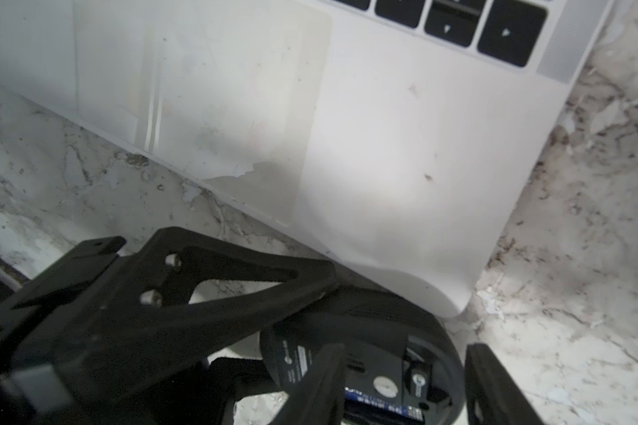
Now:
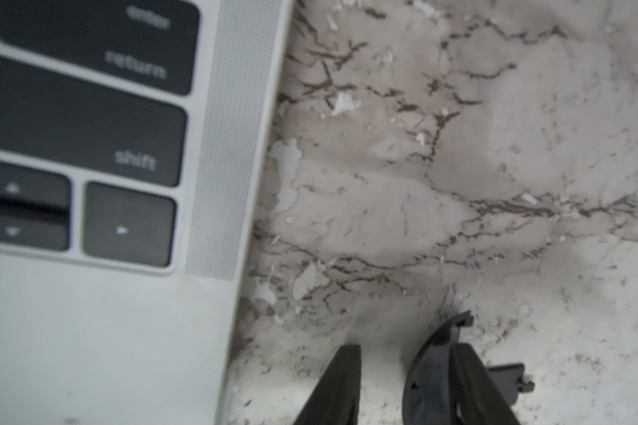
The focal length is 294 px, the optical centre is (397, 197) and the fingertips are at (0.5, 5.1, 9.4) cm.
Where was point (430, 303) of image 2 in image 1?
out of view
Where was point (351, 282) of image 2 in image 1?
out of view
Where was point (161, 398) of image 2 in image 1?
[480, 181]
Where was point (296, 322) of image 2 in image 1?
[584, 156]
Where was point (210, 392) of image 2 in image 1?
[514, 191]
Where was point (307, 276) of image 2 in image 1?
[608, 112]
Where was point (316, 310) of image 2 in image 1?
[606, 148]
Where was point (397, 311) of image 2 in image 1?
out of view
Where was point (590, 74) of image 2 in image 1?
out of view
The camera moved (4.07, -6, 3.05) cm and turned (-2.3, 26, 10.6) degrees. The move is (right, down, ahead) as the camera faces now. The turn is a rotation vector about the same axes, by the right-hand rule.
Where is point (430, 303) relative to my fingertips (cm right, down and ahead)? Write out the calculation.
Match in image 1: out of view, so can't triangulate
Depth ≈ 9.7 cm
Right of the camera ≈ 1.1 cm
Down from the camera ≈ 3.3 cm
Offset = (right, down, depth) − fingertips = (1.1, 3.3, 9.7) − (0.5, 5.1, 9.4) = (0.6, -1.8, 0.3) cm
Would the fingertips close on that exact spot? maybe
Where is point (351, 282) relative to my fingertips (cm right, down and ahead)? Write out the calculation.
Match in image 1: out of view, so can't triangulate
Depth ≈ 8.8 cm
Right of the camera = (x − centre x) × depth / focal length = (351 − 397) × 8.8 / 294 = -1.4 cm
Down from the camera = (y − centre y) × depth / focal length = (282 − 197) × 8.8 / 294 = 2.5 cm
Offset = (right, down, depth) − fingertips = (-1.4, 2.5, 8.8) − (0.5, 5.1, 9.4) = (-1.9, -2.6, -0.6) cm
Would the fingertips close on that exact spot? no
